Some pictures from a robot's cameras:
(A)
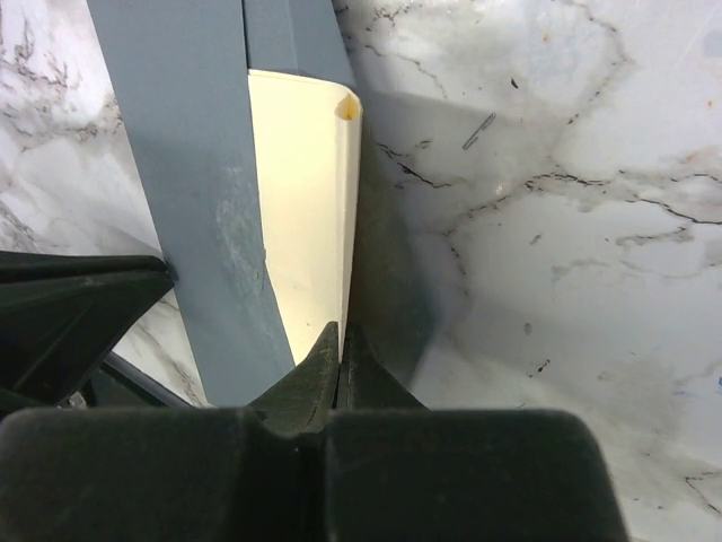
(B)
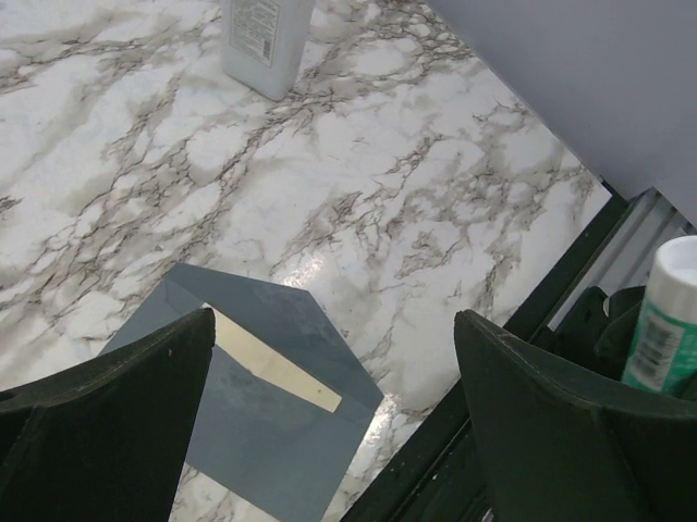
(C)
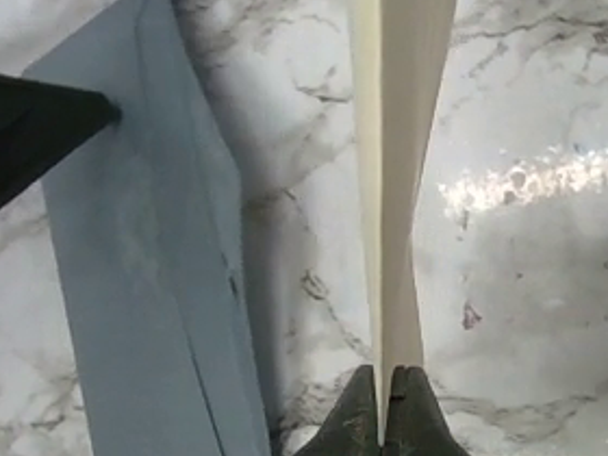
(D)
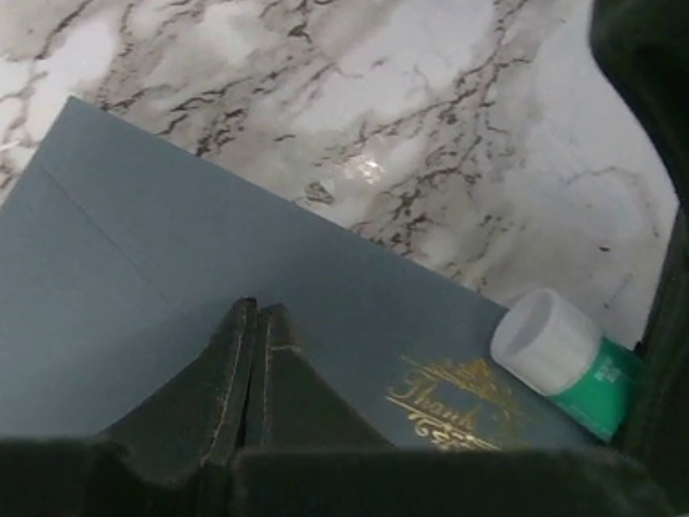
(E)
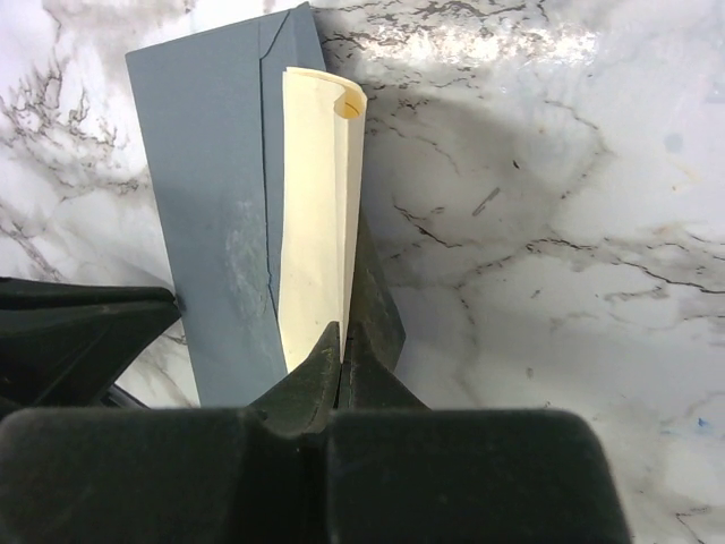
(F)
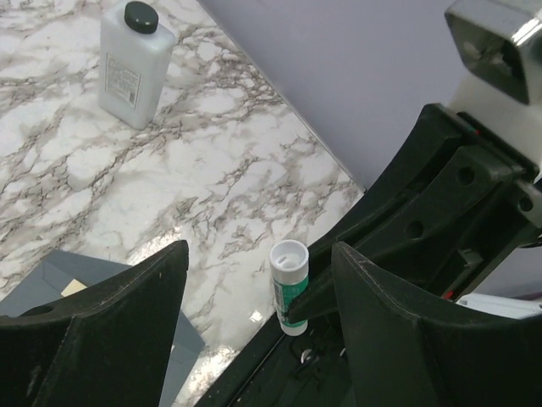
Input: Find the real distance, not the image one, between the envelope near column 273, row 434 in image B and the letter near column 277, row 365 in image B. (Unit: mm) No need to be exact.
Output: Roughly 55 millimeters in a straight line.
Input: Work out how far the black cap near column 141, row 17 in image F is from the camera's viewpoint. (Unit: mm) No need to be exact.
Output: Its depth is about 365 millimeters.
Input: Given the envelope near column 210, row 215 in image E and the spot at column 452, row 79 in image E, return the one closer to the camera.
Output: That would be the spot at column 452, row 79 in image E.
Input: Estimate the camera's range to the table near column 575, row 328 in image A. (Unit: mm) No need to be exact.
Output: Around 128 millimeters.
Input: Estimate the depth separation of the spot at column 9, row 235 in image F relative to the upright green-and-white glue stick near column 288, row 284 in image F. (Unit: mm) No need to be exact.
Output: Depth difference is 215 millimeters.
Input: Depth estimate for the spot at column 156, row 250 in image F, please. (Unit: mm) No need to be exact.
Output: Looks like 450 millimeters.
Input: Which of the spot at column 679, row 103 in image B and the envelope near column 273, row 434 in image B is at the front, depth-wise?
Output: It looks like the envelope near column 273, row 434 in image B is nearer.
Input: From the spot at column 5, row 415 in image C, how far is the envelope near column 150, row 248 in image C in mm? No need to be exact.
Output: Roughly 154 millimeters in a straight line.
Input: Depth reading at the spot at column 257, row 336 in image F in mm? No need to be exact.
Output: Somewhere near 469 millimeters.
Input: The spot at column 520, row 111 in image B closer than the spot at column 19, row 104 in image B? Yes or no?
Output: no
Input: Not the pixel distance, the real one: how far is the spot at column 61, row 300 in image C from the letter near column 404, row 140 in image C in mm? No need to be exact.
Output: Straight line: 321 millimeters.
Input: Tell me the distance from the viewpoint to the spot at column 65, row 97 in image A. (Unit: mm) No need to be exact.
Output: Roughly 226 millimeters from the viewpoint.
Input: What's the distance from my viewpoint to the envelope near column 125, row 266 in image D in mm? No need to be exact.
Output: The envelope near column 125, row 266 in image D sits about 149 millimeters away.
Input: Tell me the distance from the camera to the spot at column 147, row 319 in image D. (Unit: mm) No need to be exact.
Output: Roughly 147 millimeters from the viewpoint.
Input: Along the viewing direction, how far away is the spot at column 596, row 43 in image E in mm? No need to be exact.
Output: Roughly 115 millimeters from the viewpoint.
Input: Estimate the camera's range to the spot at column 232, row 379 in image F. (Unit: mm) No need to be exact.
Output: It's about 432 millimeters away.
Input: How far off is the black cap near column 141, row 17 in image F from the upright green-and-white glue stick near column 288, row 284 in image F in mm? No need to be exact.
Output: Roughly 355 millimeters.
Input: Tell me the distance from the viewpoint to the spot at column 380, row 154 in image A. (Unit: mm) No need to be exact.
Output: Roughly 140 millimeters from the viewpoint.
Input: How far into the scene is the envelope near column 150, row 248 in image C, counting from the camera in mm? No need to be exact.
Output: Approximately 382 millimeters.
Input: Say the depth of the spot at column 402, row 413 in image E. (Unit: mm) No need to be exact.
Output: Roughly 35 millimeters from the viewpoint.
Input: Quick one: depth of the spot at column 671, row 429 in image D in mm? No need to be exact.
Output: Depth: 140 millimeters.
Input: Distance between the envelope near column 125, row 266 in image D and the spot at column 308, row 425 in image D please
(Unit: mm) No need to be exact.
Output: Roughly 80 millimeters in a straight line.
